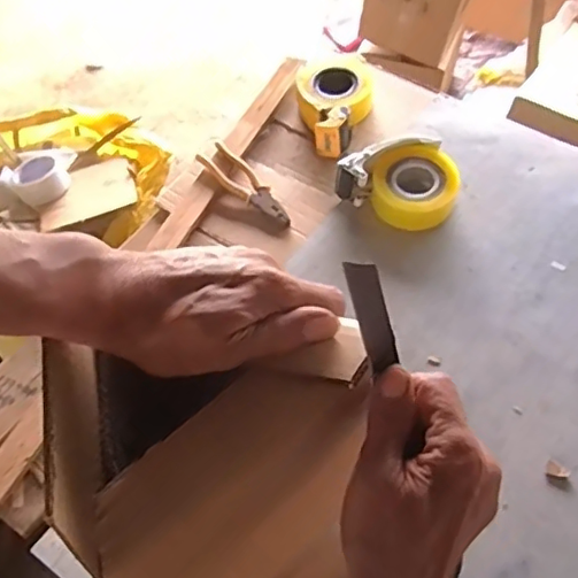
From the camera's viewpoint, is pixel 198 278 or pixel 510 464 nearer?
pixel 198 278

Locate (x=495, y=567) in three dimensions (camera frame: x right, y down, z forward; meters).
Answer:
(0.230, 0.308, 0.695)

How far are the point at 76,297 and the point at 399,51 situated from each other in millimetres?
1719

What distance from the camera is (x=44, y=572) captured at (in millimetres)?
1400

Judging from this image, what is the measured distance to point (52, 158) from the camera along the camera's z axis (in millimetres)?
1117

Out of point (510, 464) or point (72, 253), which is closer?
point (72, 253)

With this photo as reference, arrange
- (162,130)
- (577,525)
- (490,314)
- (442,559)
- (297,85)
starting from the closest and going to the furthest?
1. (442,559)
2. (577,525)
3. (490,314)
4. (297,85)
5. (162,130)

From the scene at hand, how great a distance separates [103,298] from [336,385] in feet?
0.41

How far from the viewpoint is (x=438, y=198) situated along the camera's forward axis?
0.94m

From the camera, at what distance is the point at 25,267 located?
302mm

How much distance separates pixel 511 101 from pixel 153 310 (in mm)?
1690

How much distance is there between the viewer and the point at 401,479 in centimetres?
31.4

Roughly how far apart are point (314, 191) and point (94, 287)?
73.2 centimetres

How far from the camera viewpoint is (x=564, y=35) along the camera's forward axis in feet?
6.51

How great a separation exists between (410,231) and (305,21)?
5.553 ft

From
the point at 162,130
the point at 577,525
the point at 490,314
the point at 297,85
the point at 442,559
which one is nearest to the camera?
the point at 442,559

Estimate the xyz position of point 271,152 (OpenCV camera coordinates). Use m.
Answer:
(-0.028, -0.223, 1.090)

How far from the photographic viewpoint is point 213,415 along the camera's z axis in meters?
0.34

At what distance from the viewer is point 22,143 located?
1186mm

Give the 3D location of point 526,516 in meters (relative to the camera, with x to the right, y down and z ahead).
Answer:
(0.273, 0.261, 0.725)

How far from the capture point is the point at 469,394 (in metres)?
0.82

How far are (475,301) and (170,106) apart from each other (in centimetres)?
172.1

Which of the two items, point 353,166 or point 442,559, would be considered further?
point 353,166
